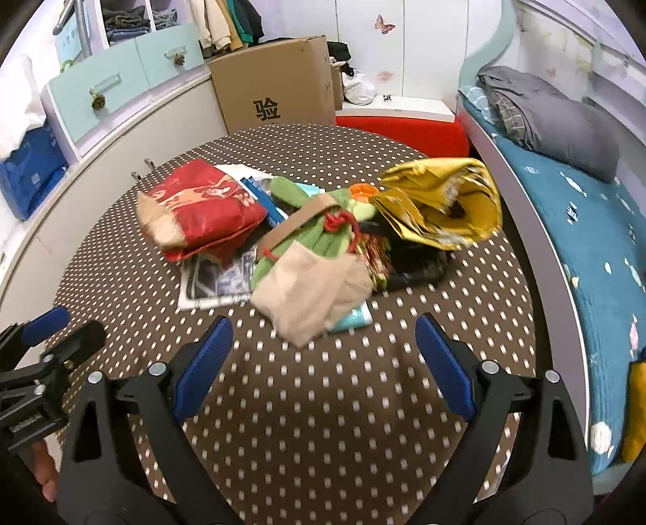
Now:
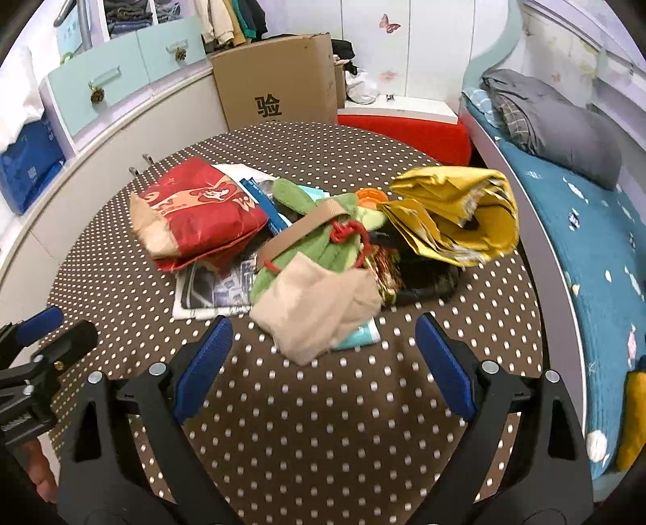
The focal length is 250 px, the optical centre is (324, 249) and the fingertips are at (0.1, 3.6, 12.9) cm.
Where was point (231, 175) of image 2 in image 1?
[232, 174]
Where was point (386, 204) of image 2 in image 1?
[376, 196]
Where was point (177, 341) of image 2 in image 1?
[183, 330]
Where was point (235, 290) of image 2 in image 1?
[237, 280]
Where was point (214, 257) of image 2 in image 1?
[216, 248]
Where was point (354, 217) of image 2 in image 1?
[345, 208]
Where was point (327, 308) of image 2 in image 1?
[321, 291]
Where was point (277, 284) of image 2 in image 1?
[275, 271]
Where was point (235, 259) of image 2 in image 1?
[237, 251]
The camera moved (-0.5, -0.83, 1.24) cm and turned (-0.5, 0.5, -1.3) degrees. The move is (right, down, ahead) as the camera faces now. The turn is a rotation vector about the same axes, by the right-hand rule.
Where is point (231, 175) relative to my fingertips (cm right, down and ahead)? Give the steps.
In image 1: (232, 174)
Lens distortion: small
Without the rotation = (232, 174) rotated by (0.5, -0.5, 1.3) degrees = (231, 169)
Disparity in y = 169 − 175 = -6 px, too small to triangulate
Depth by eye ≈ 19.9 cm
Right of the camera ≈ -8.1 cm
Down from the camera ≈ -6.4 cm
From the fingertips = (right, down, depth) − fingertips = (-8.1, -6.4, 19.9) − (0.1, 3.6, 12.9) = (-8.2, -10.0, 7.0) cm
Would closing now pinch that exact spot? no
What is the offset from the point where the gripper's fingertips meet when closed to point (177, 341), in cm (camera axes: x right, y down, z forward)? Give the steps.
In image 1: (183, 330)
Lens distortion: too large to triangulate
Depth by eye ≈ 14.9 cm
Right of the camera ≈ -10.6 cm
Down from the camera ≈ 6.7 cm
From the fingertips = (right, down, depth) − fingertips = (-10.6, 6.7, 14.9) − (0.1, 3.6, 12.9) = (-10.7, 3.1, 2.0) cm
Would closing now pinch that exact spot? no
